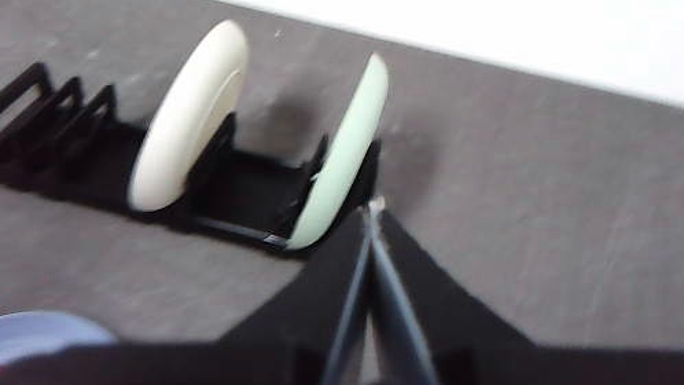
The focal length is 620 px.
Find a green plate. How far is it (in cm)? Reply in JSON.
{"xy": [342, 150], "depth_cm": 49.4}
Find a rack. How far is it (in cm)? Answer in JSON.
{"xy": [88, 142], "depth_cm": 66.8}
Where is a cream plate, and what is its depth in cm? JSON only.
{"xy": [191, 113], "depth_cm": 51.8}
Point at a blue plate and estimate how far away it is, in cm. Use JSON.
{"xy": [6, 341], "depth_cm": 51.6}
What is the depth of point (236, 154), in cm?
69.2
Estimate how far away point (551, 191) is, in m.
0.711
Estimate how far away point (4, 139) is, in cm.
63.3
